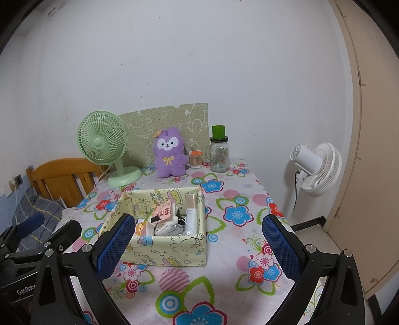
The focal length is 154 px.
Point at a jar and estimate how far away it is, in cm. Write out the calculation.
Pixel: (219, 155)
Opposite edges: (216, 138), (218, 172)
Span in pixels = √((218 − 216)² + (172 − 138)²) = 34 px
Physical span ≈ 13.6 cm
Depth = focal length × physical span / span in pixels = 154 × 13.6 / 34 = 61.6 cm
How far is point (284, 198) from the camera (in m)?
0.875
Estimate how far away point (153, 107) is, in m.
0.635
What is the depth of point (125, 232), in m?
0.088
